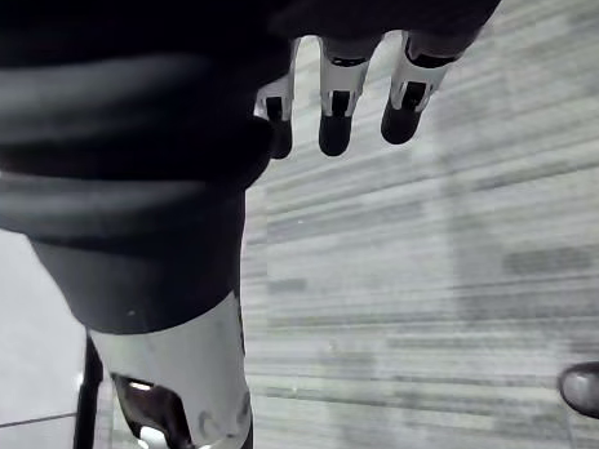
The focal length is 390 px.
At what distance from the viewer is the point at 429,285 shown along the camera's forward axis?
0.617 m

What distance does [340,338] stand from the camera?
676mm

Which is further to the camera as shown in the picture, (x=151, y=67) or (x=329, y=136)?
(x=329, y=136)

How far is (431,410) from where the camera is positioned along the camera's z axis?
57.9cm

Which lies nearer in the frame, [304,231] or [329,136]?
[329,136]

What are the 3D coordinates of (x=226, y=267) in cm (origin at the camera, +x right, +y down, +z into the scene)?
(-1.3, 0.7, 6.7)

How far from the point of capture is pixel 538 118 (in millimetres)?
588

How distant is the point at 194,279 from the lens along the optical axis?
0.204ft

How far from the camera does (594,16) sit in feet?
1.894

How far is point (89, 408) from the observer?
0.969m

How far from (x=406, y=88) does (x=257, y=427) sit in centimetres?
73.5

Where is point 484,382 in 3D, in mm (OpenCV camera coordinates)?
(255, 218, 552)

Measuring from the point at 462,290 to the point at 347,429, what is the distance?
11.39 inches

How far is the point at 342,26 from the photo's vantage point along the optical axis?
0.076 meters

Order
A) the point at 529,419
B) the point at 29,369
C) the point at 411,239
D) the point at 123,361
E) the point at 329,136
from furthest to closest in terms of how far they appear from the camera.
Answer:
the point at 29,369 > the point at 411,239 > the point at 529,419 > the point at 329,136 > the point at 123,361

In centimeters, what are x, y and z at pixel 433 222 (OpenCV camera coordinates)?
(21.3, -0.4, 63.4)

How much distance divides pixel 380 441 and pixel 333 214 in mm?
382

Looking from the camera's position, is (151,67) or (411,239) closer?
(151,67)

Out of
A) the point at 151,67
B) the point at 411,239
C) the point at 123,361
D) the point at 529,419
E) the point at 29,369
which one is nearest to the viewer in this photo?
the point at 151,67

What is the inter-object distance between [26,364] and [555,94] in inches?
45.75

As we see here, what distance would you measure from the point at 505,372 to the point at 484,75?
17.70 inches

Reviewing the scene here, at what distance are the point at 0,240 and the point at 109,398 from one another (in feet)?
1.550

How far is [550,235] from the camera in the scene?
0.549m
